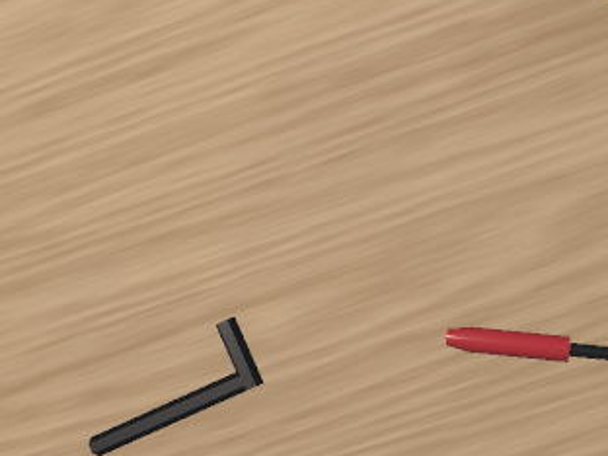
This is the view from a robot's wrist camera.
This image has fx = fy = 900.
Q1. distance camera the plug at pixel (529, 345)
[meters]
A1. 0.251

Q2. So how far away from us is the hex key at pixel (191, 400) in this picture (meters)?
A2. 0.276

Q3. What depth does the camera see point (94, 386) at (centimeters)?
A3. 28.9

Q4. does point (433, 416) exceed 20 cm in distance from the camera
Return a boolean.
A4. true

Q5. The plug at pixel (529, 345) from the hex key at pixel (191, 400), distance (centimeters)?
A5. 10.2

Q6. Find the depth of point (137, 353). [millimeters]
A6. 286

